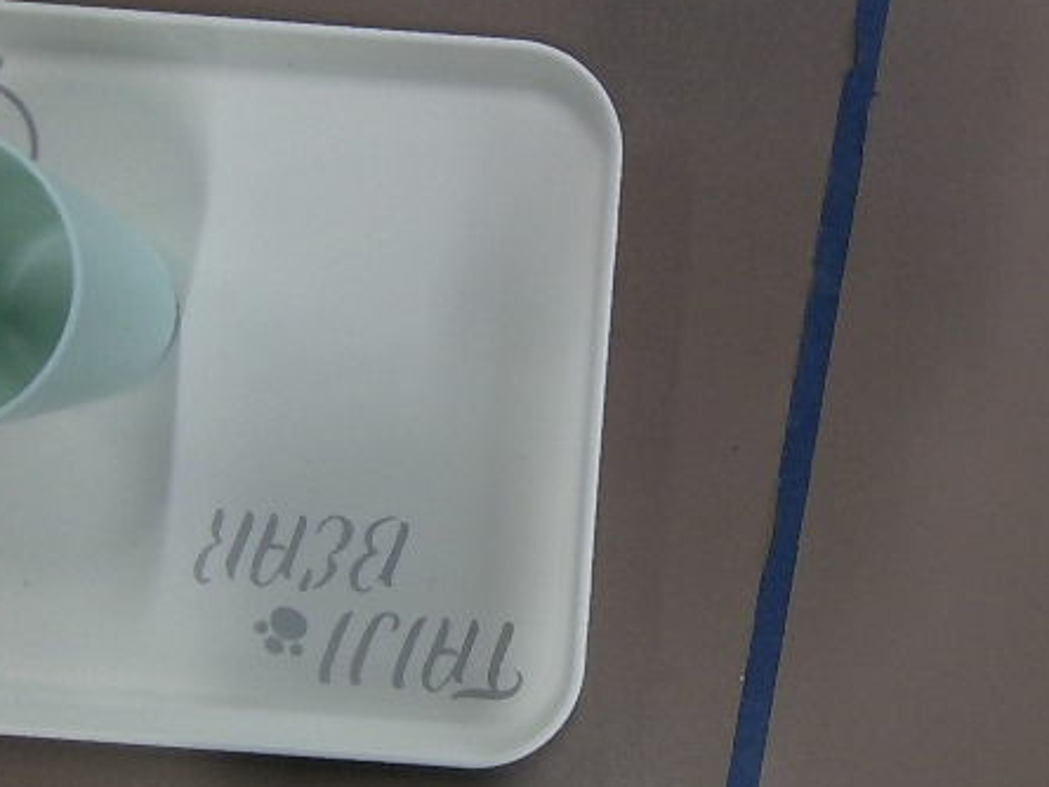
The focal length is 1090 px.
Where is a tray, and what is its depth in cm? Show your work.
Location: (307, 545)
Edge pixels: (208, 748), (260, 22)
Size in pixels = sqrt((260 - 208)^2 + (748 - 22)^2) = 728 px
Actual size ≈ 22.8 cm
Distance = focal length * actual size / size in pixels = 1090 * 22.8 / 728 = 34.1 cm
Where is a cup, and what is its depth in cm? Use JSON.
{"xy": [36, 305], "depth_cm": 34.1}
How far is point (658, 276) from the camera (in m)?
0.35
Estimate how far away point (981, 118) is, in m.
0.35
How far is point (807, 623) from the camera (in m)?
0.35
